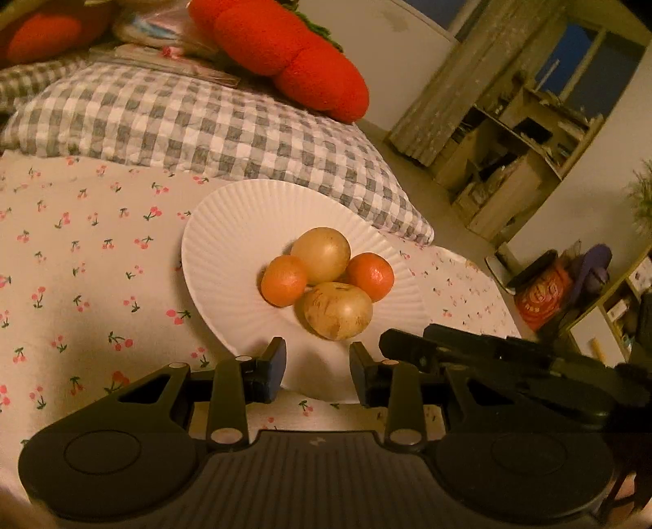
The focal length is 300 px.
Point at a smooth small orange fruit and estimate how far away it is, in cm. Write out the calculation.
Location: (284, 281)
Edges: (275, 305), (294, 256)
Span in the image = √((294 - 275)² + (305 - 256)²) = 53 px
Actual span ≈ 3.9 cm
Distance = focal length × actual span / span in the image = 300 × 3.9 / 53 = 22.1 cm
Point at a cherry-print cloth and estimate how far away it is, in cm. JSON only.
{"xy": [98, 309], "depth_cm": 17.0}
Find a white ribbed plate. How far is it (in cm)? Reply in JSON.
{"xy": [250, 221], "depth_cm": 24.9}
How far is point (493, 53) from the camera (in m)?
1.45
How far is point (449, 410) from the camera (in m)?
0.08
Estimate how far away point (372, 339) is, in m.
0.24
